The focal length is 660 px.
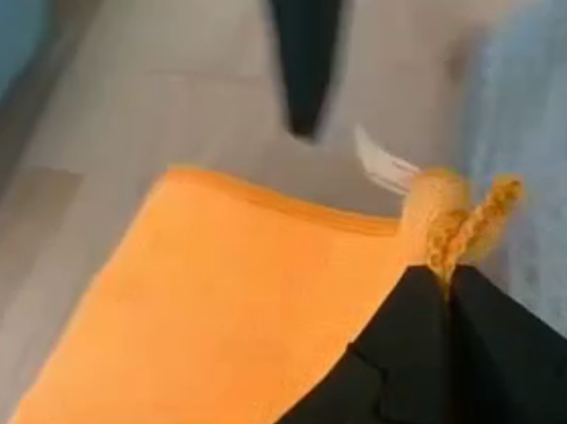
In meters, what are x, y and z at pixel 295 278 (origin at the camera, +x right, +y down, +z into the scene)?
(0.004, 0.018, 0.182)

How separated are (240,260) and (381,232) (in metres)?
0.040

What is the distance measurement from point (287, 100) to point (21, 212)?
13.6 cm

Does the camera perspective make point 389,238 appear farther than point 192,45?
No

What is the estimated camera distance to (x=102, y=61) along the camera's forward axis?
25.9 cm

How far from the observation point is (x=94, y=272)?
209 millimetres

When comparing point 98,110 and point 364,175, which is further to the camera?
point 98,110

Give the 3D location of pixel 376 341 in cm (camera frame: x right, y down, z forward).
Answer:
(1.1, 1.5, 7.7)

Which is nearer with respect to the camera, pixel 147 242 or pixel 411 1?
pixel 147 242

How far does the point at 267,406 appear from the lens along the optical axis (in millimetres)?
165

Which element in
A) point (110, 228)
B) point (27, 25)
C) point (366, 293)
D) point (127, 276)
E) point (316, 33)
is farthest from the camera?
point (27, 25)

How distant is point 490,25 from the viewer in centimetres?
20.9

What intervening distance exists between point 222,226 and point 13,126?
0.107 metres

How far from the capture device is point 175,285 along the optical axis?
18.8cm

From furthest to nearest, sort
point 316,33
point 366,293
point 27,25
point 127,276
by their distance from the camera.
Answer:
point 27,25, point 127,276, point 366,293, point 316,33

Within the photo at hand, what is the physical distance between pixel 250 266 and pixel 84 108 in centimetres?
10.3

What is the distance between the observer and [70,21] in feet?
0.914

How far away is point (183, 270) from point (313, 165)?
0.049m

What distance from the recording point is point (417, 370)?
0.226 feet

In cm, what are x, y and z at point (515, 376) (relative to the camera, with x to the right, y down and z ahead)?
(2.4, 1.7, 6.7)

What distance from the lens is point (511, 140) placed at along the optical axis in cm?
17.7

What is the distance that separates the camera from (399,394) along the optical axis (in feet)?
0.210

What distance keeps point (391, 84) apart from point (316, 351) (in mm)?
91
